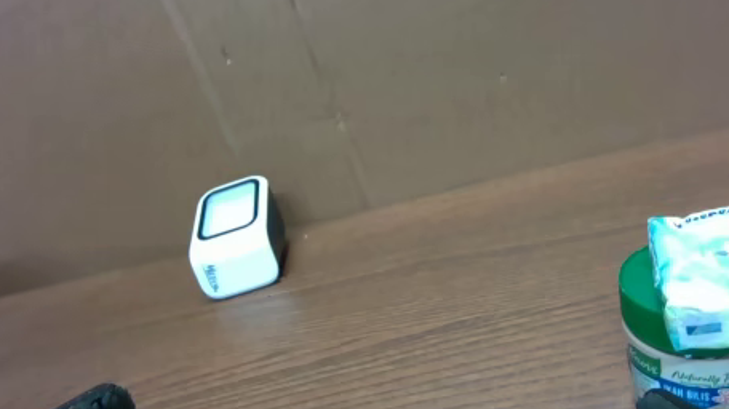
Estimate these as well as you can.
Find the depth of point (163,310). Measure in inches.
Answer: 23.3 inches
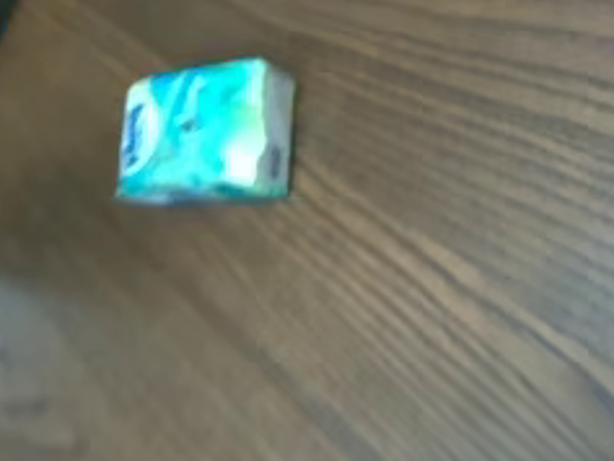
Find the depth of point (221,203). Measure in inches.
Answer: 14.2 inches
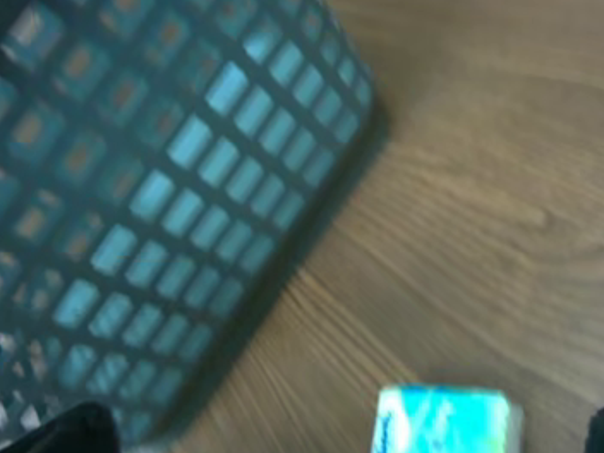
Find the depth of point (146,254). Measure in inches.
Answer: 13.1 inches
